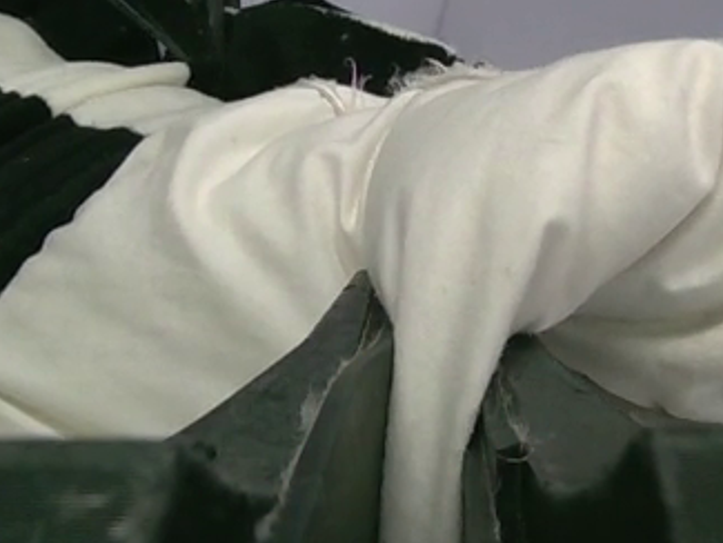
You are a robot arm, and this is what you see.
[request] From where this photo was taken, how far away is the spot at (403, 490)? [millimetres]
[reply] Close to 94 mm.
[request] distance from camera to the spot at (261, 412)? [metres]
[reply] About 0.09 m from the camera.
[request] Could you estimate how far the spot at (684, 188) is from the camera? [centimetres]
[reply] It's roughly 11 cm from the lens.
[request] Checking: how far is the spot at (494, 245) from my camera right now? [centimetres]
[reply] The spot at (494, 245) sits about 10 cm away.
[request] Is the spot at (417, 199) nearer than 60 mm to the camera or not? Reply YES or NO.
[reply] NO
